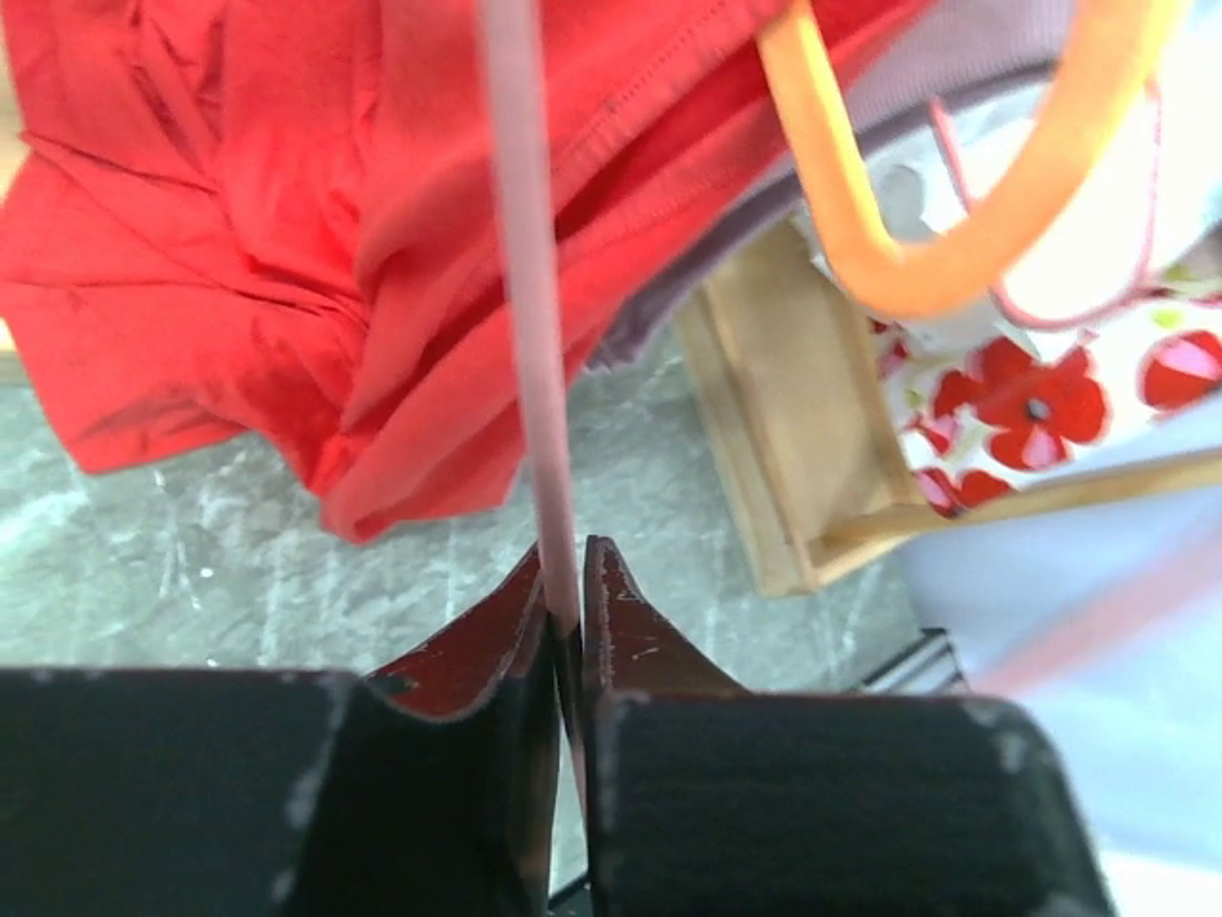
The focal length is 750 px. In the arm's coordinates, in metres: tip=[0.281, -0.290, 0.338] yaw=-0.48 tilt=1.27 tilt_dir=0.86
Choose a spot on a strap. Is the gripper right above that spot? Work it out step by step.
Strap: at (1117, 37)
Spot straight below the gripper: (247, 641)
Offset right in the image ≈ 0.017 m
Offset up in the image ≈ 0.055 m
Image right, in the arm's axes = (cos(yaw), sin(yaw)) = (cos(-0.48), sin(-0.48)) = (0.887, -0.462)
Image up, in the arm's axes = (-sin(yaw), cos(yaw)) = (0.462, 0.887)
Move = offset right × image right + offset up × image up = 0.017 × (0.887, -0.462) + 0.055 × (0.462, 0.887) = (0.040, 0.041) m
Goal = tip + move = (0.281, -0.290) + (0.040, 0.041) = (0.321, -0.249) m
Distance to move = √(0.040² + 0.041²) = 0.057 m
Lined up (within 0.02 m)? 0.057 ≥ 0.02, so no
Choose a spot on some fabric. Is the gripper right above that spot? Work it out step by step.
Fabric: at (965, 48)
Spot straight below the gripper: (247, 641)
Offset right in the image ≈ 0.071 m
Offset up in the image ≈ 0.125 m
Image right, in the arm's axes = (cos(yaw), sin(yaw)) = (cos(-0.48), sin(-0.48)) = (0.887, -0.462)
Image up, in the arm's axes = (-sin(yaw), cos(yaw)) = (0.462, 0.887)
Move = offset right × image right + offset up × image up = 0.071 × (0.887, -0.462) + 0.125 × (0.462, 0.887) = (0.121, 0.078) m
Goal = tip + move = (0.281, -0.290) + (0.121, 0.078) = (0.402, -0.212) m
Distance to move = √(0.121² + 0.078²) = 0.144 m
Lined up (within 0.02 m)? 0.144 ≥ 0.02, so no
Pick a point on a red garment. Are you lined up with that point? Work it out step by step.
Red garment: at (235, 151)
Spot straight below the gripper: (247, 641)
Offset right in the image ≈ -0.055 m
Offset up in the image ≈ 0.255 m
Image right, in the arm's axes = (cos(yaw), sin(yaw)) = (cos(-0.48), sin(-0.48)) = (0.887, -0.462)
Image up, in the arm's axes = (-sin(yaw), cos(yaw)) = (0.462, 0.887)
Move = offset right × image right + offset up × image up = -0.055 × (0.887, -0.462) + 0.255 × (0.462, 0.887) = (0.069, 0.252) m
Goal = tip + move = (0.281, -0.290) + (0.069, 0.252) = (0.350, -0.038) m
Distance to move = √(0.069² + 0.252²) = 0.261 m
Lined up (within 0.02 m)? 0.261 ≥ 0.02, so no
